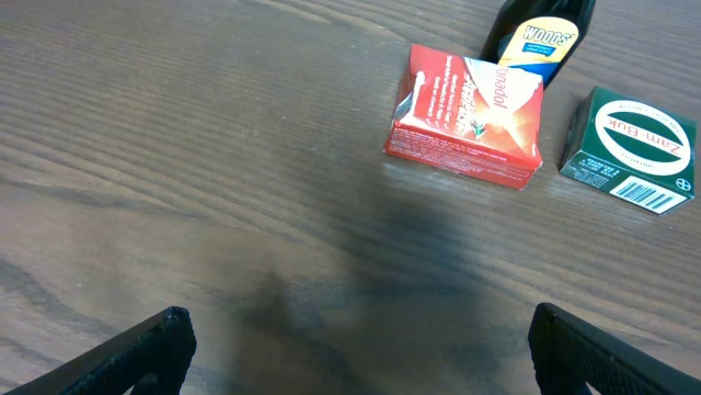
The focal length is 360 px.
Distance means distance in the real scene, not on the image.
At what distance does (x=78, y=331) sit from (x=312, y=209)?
0.13 m

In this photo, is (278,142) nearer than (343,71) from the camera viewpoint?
Yes

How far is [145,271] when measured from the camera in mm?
180

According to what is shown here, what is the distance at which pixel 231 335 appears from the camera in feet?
0.55

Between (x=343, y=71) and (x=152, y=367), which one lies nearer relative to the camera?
(x=152, y=367)

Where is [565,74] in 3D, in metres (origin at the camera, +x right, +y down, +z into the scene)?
(0.163, -0.095, 0.271)

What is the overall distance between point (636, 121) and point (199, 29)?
1.004 feet

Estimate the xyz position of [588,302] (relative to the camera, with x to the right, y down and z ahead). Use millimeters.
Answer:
(125, 55, 187)

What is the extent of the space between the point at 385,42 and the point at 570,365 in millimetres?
254

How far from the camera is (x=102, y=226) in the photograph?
190 mm

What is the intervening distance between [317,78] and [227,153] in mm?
84

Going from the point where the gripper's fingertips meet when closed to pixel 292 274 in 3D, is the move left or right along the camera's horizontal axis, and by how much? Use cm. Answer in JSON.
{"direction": "left", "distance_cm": 3.0}

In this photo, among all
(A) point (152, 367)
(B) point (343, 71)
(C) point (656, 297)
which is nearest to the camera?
(A) point (152, 367)

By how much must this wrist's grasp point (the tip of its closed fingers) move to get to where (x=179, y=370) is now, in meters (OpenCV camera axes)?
(-0.045, 0.012, -0.002)

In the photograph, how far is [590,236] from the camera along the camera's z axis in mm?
206

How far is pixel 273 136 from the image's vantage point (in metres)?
0.22

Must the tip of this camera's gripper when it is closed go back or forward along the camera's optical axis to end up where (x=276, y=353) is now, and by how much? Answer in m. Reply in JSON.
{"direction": "forward", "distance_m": 0.071}

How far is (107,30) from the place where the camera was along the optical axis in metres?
0.26

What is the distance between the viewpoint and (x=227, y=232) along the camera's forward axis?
0.19m

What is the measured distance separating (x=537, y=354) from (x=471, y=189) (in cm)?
13.9

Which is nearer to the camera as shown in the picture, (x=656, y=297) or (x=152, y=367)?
(x=152, y=367)

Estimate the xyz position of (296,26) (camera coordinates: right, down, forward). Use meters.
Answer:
(-0.044, -0.133, 0.275)

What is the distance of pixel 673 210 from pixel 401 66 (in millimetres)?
198

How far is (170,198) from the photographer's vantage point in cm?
20.0

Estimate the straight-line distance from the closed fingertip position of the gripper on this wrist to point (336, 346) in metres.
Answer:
0.08

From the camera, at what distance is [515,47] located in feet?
0.71

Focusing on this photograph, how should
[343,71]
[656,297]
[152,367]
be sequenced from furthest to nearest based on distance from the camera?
[343,71] > [656,297] > [152,367]
